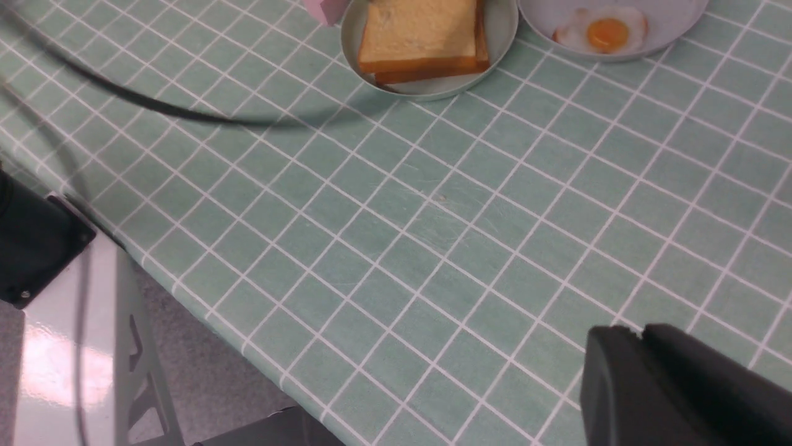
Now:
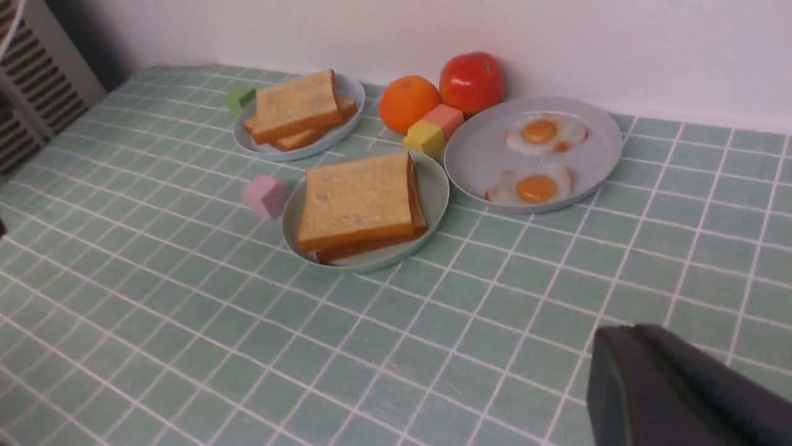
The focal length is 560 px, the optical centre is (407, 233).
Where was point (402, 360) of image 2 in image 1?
[448, 194]
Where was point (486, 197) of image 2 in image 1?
[554, 37]
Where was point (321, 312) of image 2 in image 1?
[375, 135]
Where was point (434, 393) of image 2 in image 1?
[475, 227]
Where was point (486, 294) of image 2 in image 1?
[535, 142]
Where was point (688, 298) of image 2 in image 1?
[727, 174]
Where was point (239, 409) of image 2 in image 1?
[300, 214]
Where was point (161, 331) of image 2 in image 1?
[222, 131]
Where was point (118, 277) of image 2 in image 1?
[176, 66]
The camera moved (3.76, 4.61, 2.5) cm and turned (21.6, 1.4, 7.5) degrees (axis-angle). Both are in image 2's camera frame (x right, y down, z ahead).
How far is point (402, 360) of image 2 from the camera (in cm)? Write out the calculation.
Same point in image 1: (448, 194)
Lens distortion: small
With the camera's turn undone = (448, 194) rotated by (-21.6, -1.4, -7.5) degrees = (444, 406)
Parallax in y = 406 - 360 = 46 px
Pixels from centre = 406 - 233 = 173 px
Depth = (focal length * move down - pixels from centre * move ahead) / parallax = (560 * 4.61 - 173 * 2.5) / 46 = (2581.6 - 432.5) / 46 = 2149.1 / 46 = 46.7 cm
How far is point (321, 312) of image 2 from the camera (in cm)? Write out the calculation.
Same point in image 1: (375, 135)
Lens distortion: small
With the camera's turn undone = (375, 135) rotated by (-21.6, -1.4, -7.5) degrees = (362, 354)
Parallax in y = 354 - 312 = 42 px
Pixels from centre = 354 - 233 = 121 px
Depth = (focal length * move down - pixels from centre * move ahead) / parallax = (560 * 4.61 - 121 * 2.5) / 42 = (2581.6 - 302.5) / 42 = 2279.1 / 42 = 54.3 cm
